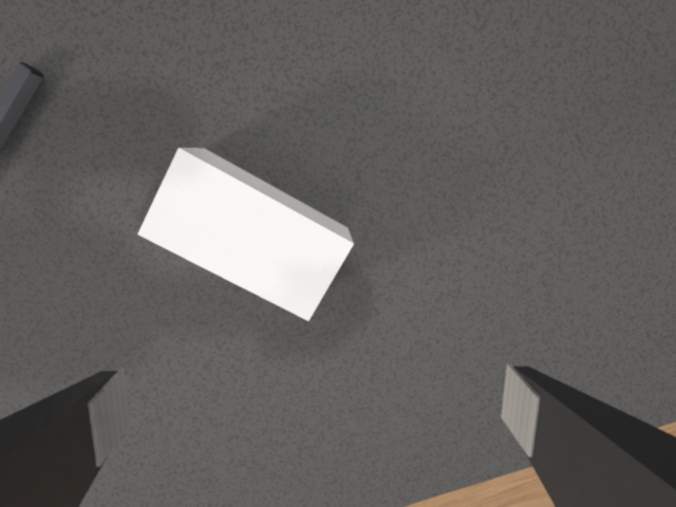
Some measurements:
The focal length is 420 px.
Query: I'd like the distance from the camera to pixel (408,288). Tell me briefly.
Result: The estimated depth of pixel (408,288) from the camera is 18.4 cm.
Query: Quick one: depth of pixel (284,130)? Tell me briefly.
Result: The estimated depth of pixel (284,130) from the camera is 16.7 cm.
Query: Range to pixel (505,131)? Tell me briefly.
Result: In camera coordinates, pixel (505,131) has a depth of 17.0 cm.
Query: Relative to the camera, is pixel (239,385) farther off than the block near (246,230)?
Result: yep
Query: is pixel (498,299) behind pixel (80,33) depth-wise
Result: yep
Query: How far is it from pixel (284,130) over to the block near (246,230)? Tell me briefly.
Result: The distance of pixel (284,130) from the block near (246,230) is about 4.7 cm.
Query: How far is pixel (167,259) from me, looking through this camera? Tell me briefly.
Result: Along the camera's viewing axis, pixel (167,259) is 17.7 cm out.
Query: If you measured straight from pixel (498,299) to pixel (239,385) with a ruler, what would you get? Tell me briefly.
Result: Taking depth into account, pixel (498,299) and pixel (239,385) are 12.2 cm apart.
